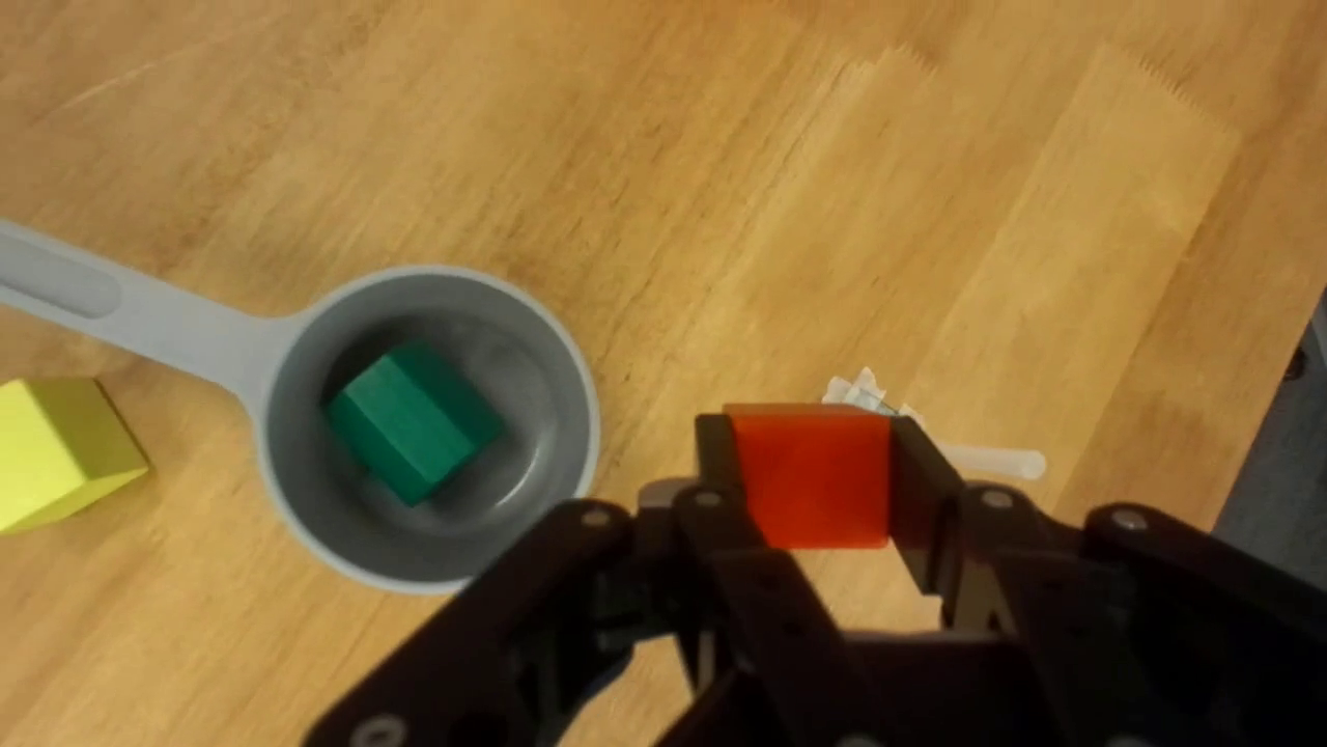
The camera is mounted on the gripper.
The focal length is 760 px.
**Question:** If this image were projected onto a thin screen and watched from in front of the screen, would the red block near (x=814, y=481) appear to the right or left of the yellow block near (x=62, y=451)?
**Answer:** right

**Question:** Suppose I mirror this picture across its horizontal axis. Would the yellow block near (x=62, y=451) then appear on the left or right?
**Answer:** left

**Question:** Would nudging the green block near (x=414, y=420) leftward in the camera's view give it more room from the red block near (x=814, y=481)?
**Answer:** yes

